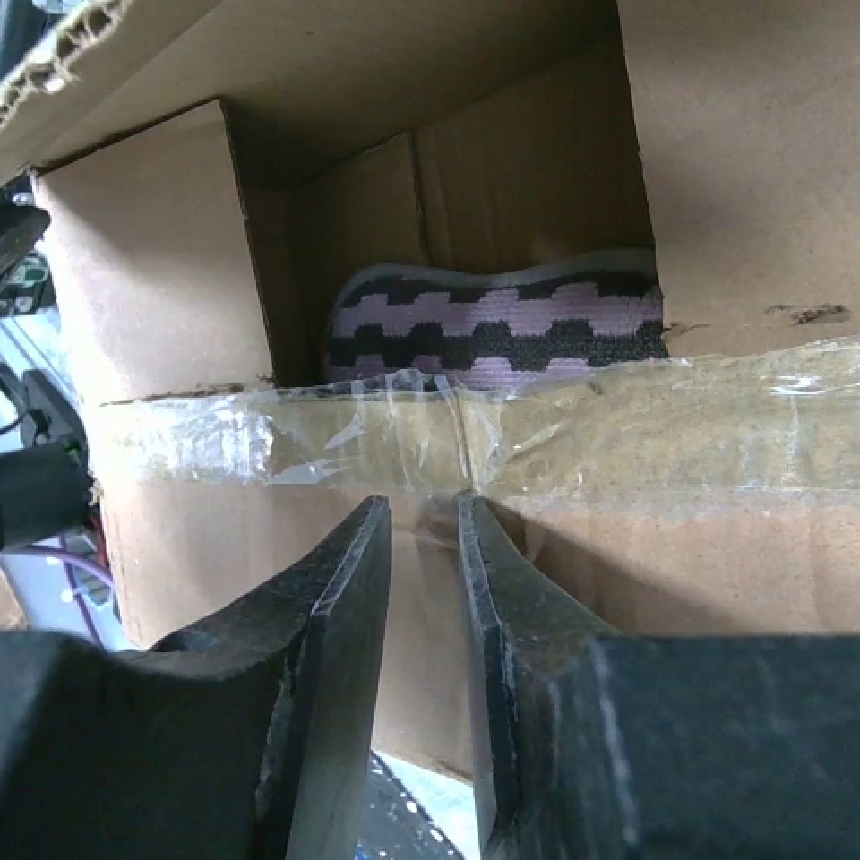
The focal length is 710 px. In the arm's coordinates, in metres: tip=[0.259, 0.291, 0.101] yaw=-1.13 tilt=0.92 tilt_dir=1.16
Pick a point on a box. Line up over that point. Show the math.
Box: pixel (776, 242)
Where the gripper would land: (425, 512)
Error right in the image ~ 0.061 m
Error up in the image ~ 0.054 m
Image right, in the arm's axes = (cos(yaw), sin(yaw)) = (cos(-1.13), sin(-1.13)) = (0.427, -0.904)
Image up, in the arm's axes = (-sin(yaw), cos(yaw)) = (0.904, 0.427)
Move = error right * image right + error up * image up = 0.061 * (0.427, -0.904) + 0.054 * (0.904, 0.427) = (0.075, -0.032) m
New position = tip + move = (0.259, 0.291) + (0.075, -0.032) = (0.334, 0.259) m
Distance to move = sqrt(0.075**2 + (-0.032)**2) = 0.082 m
Lined up to begin with (within 0.02 m)? 0.082 >= 0.02, so no
